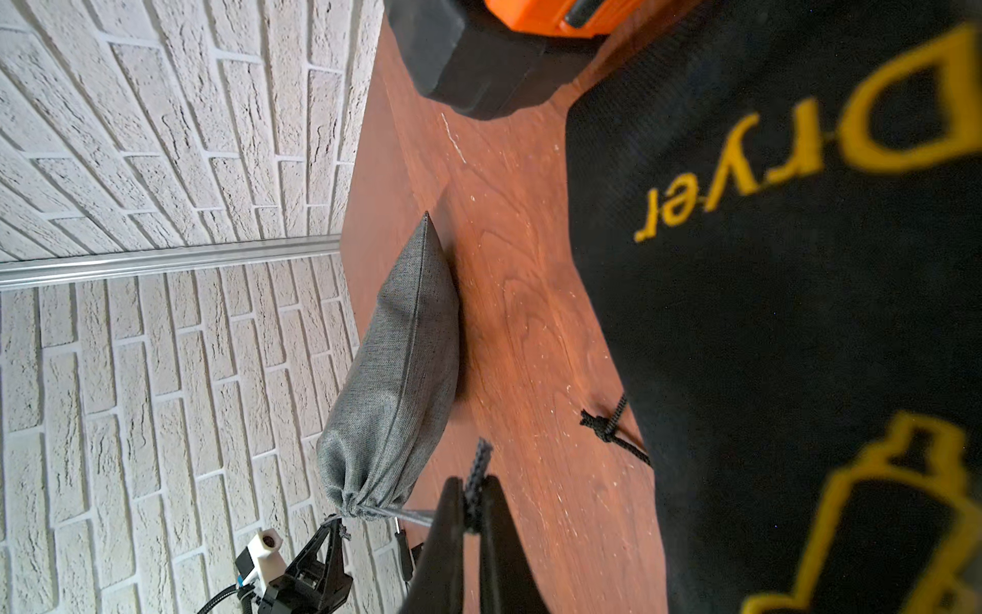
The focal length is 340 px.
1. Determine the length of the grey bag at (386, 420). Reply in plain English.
Lengthwise, the grey bag at (386, 420) comes in at around 7.8in.
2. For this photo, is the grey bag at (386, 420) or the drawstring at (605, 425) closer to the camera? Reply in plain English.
Comparing the grey bag at (386, 420) with the drawstring at (605, 425), the nearer to the camera is the drawstring.
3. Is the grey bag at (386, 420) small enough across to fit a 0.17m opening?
yes
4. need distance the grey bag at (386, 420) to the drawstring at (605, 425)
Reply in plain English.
Going straight from the grey bag at (386, 420) to the drawstring at (605, 425) covers 5.8in.
